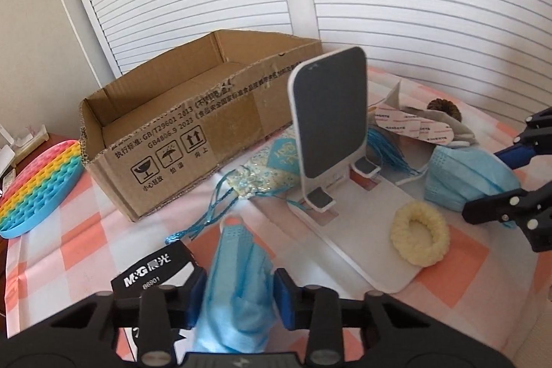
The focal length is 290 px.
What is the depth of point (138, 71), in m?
0.392
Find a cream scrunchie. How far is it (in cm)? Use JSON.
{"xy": [412, 250], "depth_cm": 15.2}
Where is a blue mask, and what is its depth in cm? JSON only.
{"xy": [236, 316], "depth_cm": 11.0}
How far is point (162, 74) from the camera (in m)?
0.414
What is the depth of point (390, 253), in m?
0.167
